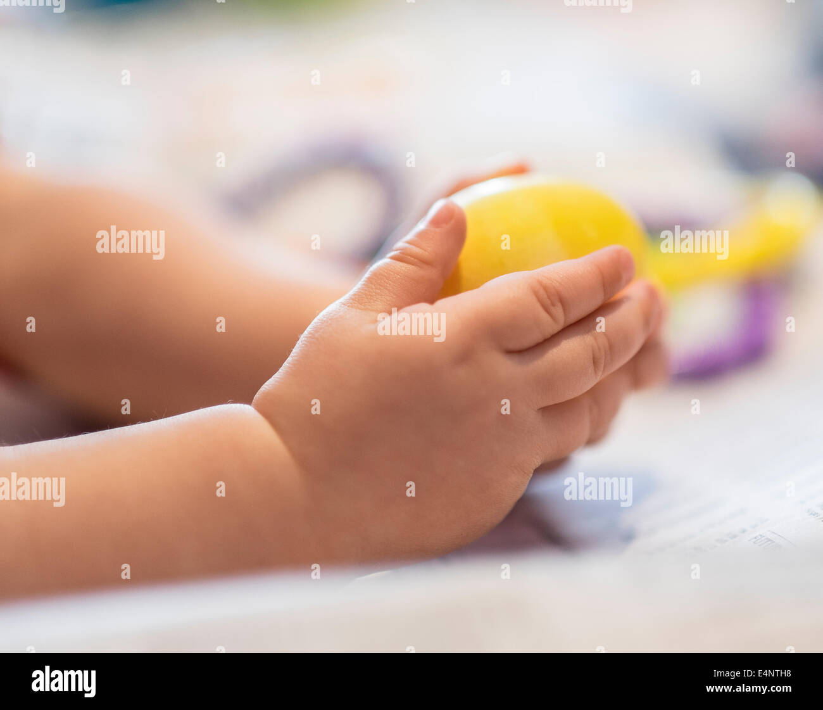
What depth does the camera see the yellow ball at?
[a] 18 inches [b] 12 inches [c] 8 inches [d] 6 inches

b

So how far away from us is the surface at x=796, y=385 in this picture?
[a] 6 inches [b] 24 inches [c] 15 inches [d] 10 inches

c

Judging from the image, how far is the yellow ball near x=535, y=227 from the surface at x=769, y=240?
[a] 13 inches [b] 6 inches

b

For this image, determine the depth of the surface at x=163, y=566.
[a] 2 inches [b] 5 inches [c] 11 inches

c

